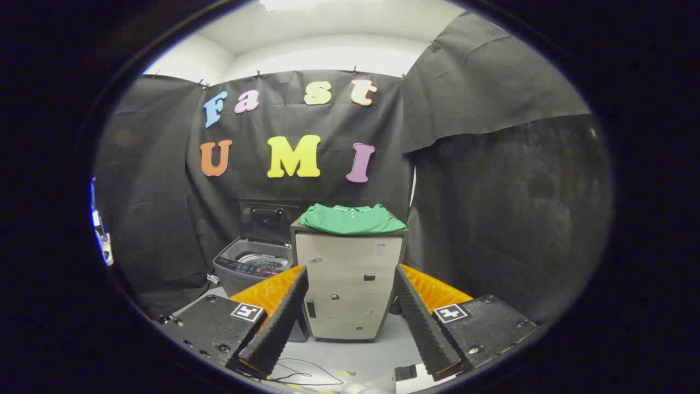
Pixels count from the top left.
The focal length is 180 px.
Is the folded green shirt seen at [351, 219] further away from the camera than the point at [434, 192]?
Nope.

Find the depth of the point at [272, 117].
About 99.6 centimetres.

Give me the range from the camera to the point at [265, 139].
About 101.9 centimetres.

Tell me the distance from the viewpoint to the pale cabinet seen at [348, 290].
About 59.6 centimetres.

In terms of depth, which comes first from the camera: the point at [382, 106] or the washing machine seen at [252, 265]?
The washing machine seen at [252, 265].

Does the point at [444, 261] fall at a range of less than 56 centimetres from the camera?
Nope.

